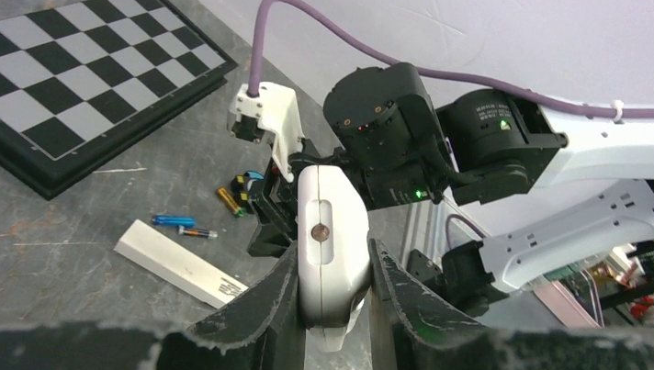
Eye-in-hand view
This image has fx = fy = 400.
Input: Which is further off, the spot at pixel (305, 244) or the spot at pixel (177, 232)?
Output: the spot at pixel (177, 232)
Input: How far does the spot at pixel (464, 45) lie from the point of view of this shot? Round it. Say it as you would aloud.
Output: sixty-five centimetres
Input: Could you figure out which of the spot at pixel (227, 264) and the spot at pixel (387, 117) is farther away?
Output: the spot at pixel (227, 264)
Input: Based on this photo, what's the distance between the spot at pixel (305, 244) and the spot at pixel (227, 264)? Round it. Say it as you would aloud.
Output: thirty-six centimetres
